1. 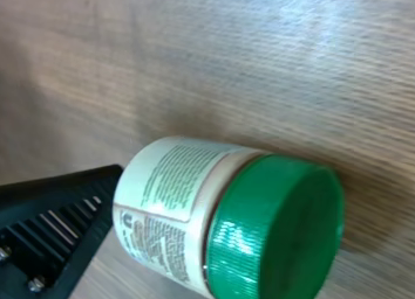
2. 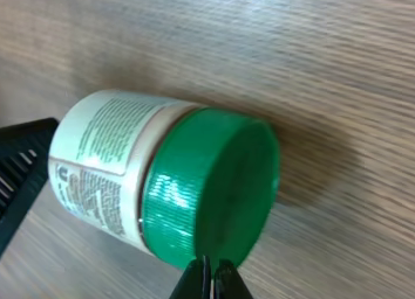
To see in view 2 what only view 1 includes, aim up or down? Up.
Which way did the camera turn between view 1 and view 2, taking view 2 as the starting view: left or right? Left.
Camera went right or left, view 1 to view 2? Right.
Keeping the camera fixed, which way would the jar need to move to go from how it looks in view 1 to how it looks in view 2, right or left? Left.
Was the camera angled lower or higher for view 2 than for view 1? Lower.
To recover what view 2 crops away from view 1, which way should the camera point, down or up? Up.
